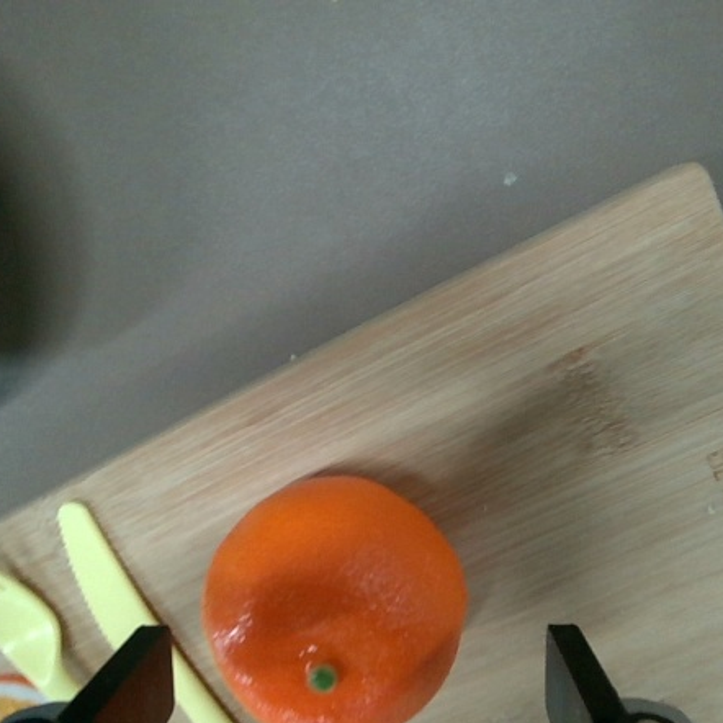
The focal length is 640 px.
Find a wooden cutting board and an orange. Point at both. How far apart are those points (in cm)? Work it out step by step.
Wooden cutting board: pixel (609, 424), depth ≈ 20.2 cm
Orange: pixel (334, 606), depth ≈ 16.2 cm
Difference in the image plane ≈ 9.5 cm
Depth difference = 20.2 − 16.2 = 4.0 cm
Distance = √(difference in the image plane² + depth difference²) = √(9.5² + 4.0²) = 10.3 cm
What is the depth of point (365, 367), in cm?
20.1
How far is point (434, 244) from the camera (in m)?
0.200
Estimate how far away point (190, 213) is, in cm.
20.1
